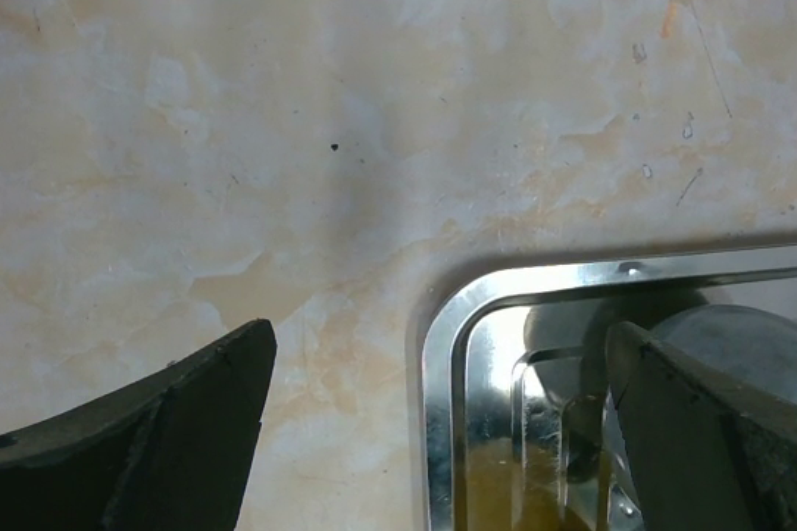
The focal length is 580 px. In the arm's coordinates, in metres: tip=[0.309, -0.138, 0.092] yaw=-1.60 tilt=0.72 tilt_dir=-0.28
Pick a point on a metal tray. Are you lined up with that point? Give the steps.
Metal tray: pixel (512, 347)
Where the gripper would land if it went straight down: (399, 279)
Error right in the image: about 0.047 m
Error up in the image: about -0.032 m
Image right, in the arm's axes = (cos(yaw), sin(yaw)) = (cos(-1.60), sin(-1.60)) = (-0.029, -1.000)
Image up, in the arm's axes = (-sin(yaw), cos(yaw)) = (1.000, -0.029)
Move = error right * image right + error up * image up = 0.047 * (-0.029, -1.000) + (-0.032) * (1.000, -0.029) = (-0.033, -0.046) m
New position = tip + move = (0.309, -0.138) + (-0.033, -0.046) = (0.276, -0.184) m
Length of the move = sqrt((-0.033)^2 + (-0.046)^2) = 0.057 m
Lined up (within 0.02 m)? 0.057 >= 0.02, so no
